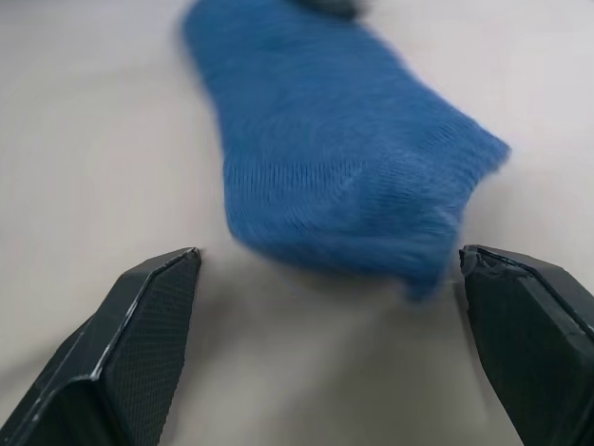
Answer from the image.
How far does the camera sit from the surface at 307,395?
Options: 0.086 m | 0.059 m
0.086 m
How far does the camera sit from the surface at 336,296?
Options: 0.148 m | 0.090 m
0.090 m
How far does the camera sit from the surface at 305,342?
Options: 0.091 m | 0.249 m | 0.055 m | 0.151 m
0.091 m
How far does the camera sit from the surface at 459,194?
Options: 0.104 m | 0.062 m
0.104 m
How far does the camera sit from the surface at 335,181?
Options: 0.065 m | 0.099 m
0.099 m
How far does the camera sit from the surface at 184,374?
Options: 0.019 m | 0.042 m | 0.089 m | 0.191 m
0.089 m
